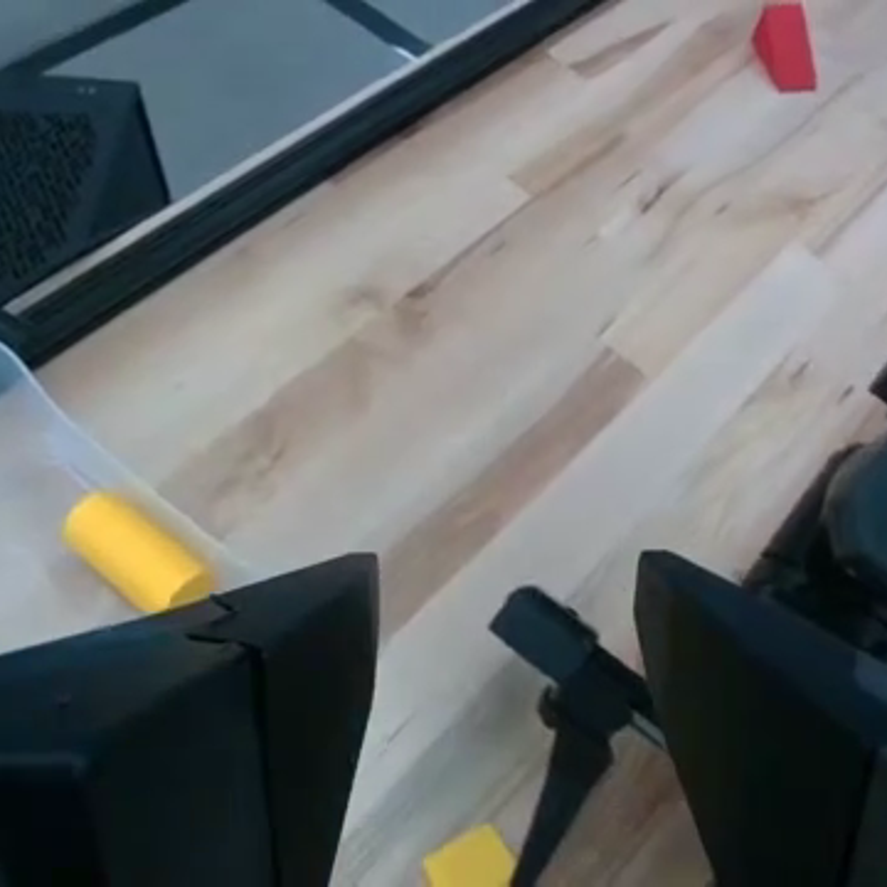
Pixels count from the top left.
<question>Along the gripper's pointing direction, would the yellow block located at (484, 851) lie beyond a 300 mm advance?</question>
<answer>nope</answer>
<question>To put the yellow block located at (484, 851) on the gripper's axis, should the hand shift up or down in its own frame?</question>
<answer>down</answer>
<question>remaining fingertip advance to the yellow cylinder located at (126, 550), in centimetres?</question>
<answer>20.2 cm</answer>
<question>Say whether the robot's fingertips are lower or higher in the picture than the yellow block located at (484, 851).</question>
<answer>higher</answer>
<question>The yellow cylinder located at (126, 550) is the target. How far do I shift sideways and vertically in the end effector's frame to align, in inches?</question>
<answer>left by 5.5 in, down by 3.8 in</answer>
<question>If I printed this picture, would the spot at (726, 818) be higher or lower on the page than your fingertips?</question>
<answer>lower</answer>
